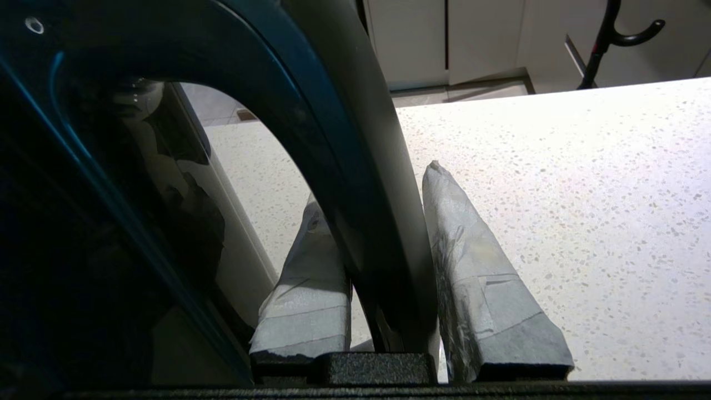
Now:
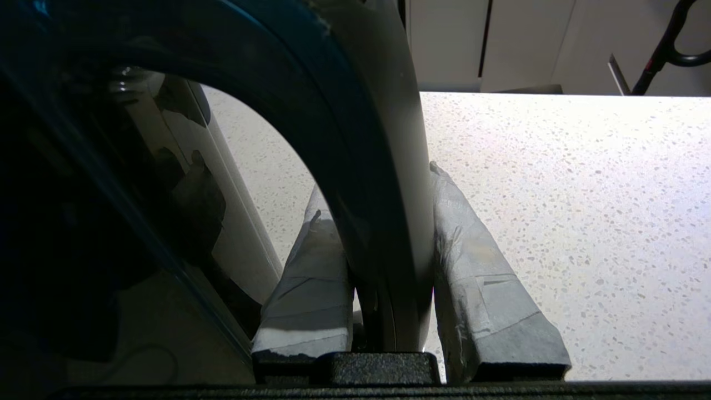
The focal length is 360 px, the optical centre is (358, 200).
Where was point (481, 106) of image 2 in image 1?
[432, 116]
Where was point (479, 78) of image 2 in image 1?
[446, 70]
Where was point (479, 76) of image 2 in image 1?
[446, 69]
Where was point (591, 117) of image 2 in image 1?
[532, 116]
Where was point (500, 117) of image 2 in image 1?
[449, 125]
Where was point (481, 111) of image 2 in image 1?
[432, 122]
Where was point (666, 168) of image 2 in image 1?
[599, 158]
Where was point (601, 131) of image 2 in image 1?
[541, 128]
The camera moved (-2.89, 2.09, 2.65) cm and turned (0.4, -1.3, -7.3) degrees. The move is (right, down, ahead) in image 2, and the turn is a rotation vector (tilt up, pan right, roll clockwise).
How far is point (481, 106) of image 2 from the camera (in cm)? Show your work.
Same point in image 1: (432, 116)
Lens distortion: small
Without the rotation = (432, 116) rotated by (-0.4, 1.3, 7.3) degrees = (450, 129)
Disparity in x = 450 - 481 = -31 px
Pixels from centre = 450 - 358 = 92 px
Depth = (focal length * move right - pixels from centre * move ahead) / disparity = (360 * (-2.89) - 92 * 2.65) / (-31) = (-1040.4 - 243.8) / (-31) = -1284.2 / (-31) = 41.4 cm
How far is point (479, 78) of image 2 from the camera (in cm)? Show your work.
Same point in image 1: (446, 70)
Lens distortion: small
Without the rotation = (446, 70) rotated by (-0.4, 1.3, 7.3) degrees = (470, 85)
Disparity in x = 470 - 479 = -9 px, too small to triangulate
Estimated depth: about 141.0 cm
